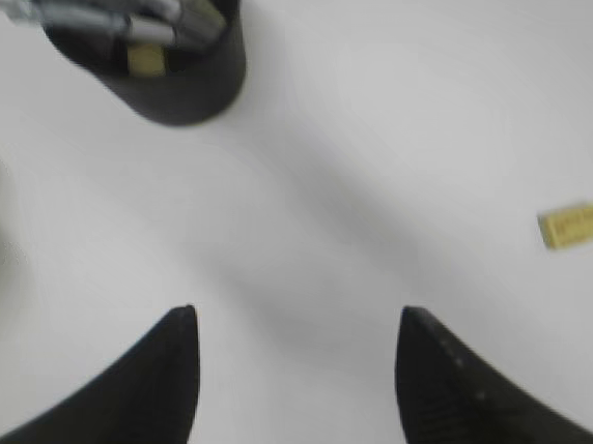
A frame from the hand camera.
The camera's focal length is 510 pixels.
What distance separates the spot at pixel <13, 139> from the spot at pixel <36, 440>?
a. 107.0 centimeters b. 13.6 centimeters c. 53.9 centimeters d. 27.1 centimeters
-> d
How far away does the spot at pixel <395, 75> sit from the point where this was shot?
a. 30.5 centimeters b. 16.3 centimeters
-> a
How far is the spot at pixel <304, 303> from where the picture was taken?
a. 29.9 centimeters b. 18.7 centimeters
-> a
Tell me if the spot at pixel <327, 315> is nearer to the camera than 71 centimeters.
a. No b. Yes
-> b
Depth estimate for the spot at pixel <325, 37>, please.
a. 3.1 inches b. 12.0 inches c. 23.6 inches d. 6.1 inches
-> b
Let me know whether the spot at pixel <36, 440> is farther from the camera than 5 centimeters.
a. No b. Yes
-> b
